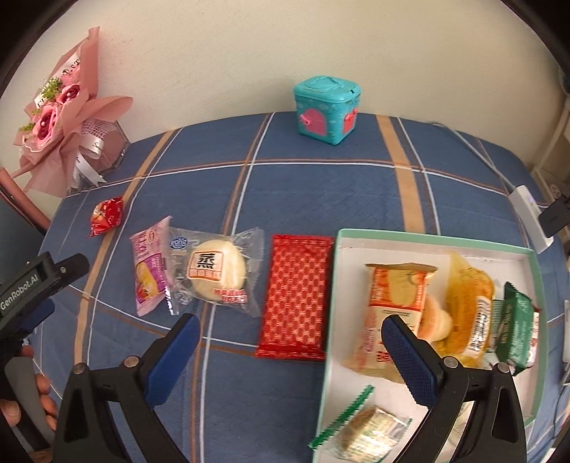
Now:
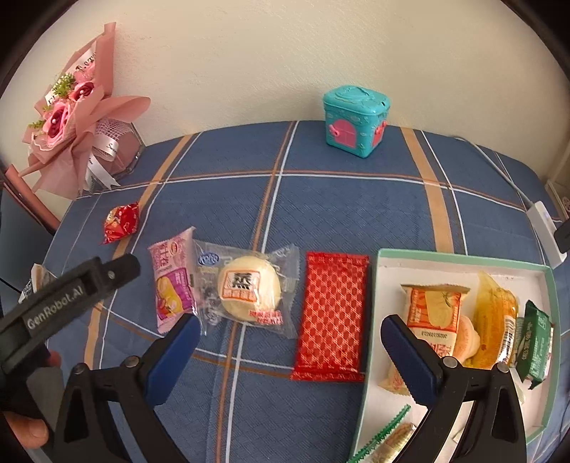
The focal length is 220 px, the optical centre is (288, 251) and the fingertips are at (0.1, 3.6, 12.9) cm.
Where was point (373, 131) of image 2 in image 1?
[342, 118]
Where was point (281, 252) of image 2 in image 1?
[245, 234]
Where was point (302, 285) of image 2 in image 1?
[267, 266]
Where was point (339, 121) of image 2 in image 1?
[309, 111]
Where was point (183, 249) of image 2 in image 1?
[159, 236]
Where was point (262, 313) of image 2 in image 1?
[225, 292]
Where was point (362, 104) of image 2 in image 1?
[330, 92]
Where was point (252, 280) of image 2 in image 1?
[215, 260]
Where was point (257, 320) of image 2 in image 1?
[222, 298]
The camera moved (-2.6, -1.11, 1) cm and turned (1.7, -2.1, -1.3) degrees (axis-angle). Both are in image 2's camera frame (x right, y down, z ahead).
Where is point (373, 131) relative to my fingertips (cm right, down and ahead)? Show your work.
Same point in image 1: (342, 118)
Lens distortion: too large to triangulate
Depth ≈ 24.0 cm
Right of the camera ≈ 11.1 cm
Down from the camera ≈ -15.7 cm
Offset = (right, down, depth) - fingertips = (11.1, -15.7, 24.0) - (0.1, 3.6, 12.9) = (11.0, -19.3, 11.1) cm
Between the fingers? no
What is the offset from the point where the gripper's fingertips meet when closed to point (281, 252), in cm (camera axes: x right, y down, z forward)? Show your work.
Same point in image 1: (245, 234)
Lens distortion: small
Without the rotation = (245, 234) rotated by (-1.7, 2.1, 1.3) degrees = (254, 240)
Shift in x = 254 - 281 = -27 px
Pixels from centre = 254 - 288 = -34 px
Depth = (focal length * move right - pixels from centre * move ahead) / shift = (220 * (-2.6) - (-34) * 1) / (-27) = (-572 - (-34)) / (-27) = -538 / (-27) = 19.9 cm
Right of the camera = (x - centre x) * depth / focal length = (281 - 288) * 19.9 / 220 = -0.6 cm
Down from the camera = (y - centre y) * depth / focal length = (252 - 251) * 19.9 / 220 = 0.1 cm
Offset = (right, down, depth) - fingertips = (-0.6, 0.1, 19.9) - (0.1, 3.6, 12.9) = (-0.7, -3.5, 7.0) cm
Between the fingers? no
